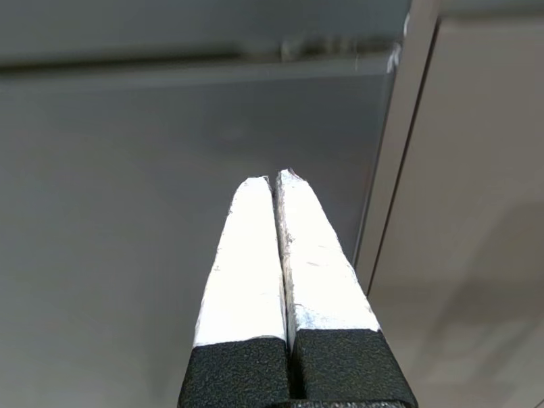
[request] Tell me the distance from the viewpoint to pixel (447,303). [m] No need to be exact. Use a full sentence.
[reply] Pixel (447,303) has a depth from the camera of 0.52 m.
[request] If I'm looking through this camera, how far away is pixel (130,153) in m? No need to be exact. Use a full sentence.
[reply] Pixel (130,153) has a depth from the camera of 0.24 m.
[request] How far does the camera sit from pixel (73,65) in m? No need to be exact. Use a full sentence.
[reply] Pixel (73,65) is at a depth of 0.21 m.
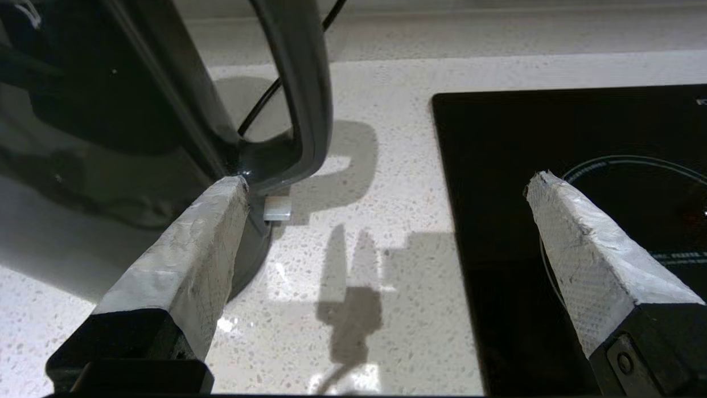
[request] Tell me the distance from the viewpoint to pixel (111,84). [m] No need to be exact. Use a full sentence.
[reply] Pixel (111,84) has a depth from the camera of 0.13 m.
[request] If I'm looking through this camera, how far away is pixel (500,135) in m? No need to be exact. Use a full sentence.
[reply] Pixel (500,135) has a depth from the camera of 0.33 m.
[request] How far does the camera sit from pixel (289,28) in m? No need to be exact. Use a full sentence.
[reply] Pixel (289,28) is at a depth of 0.13 m.
